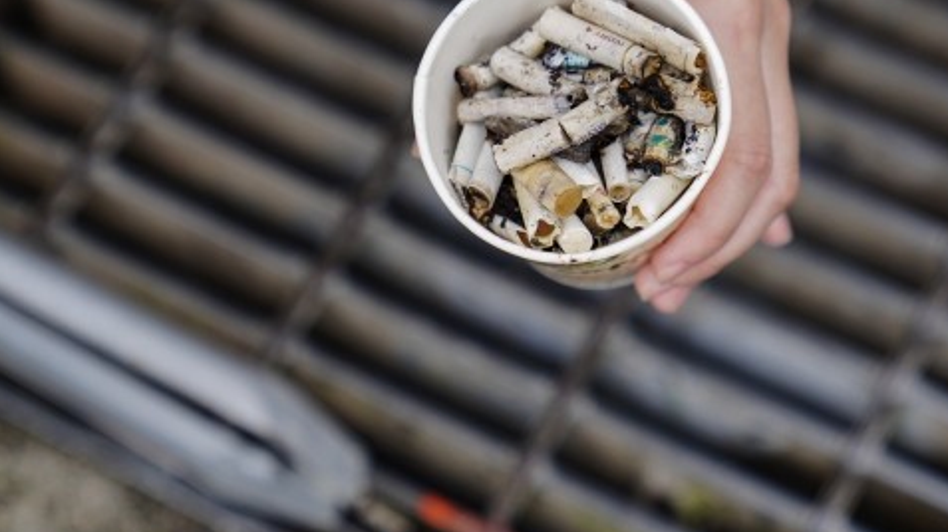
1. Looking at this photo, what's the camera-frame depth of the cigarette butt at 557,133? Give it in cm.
~64.8 cm
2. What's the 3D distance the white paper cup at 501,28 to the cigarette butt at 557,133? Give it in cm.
~4.4 cm
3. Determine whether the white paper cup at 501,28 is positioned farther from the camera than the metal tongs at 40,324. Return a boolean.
false
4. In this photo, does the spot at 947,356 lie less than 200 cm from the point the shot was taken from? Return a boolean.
true
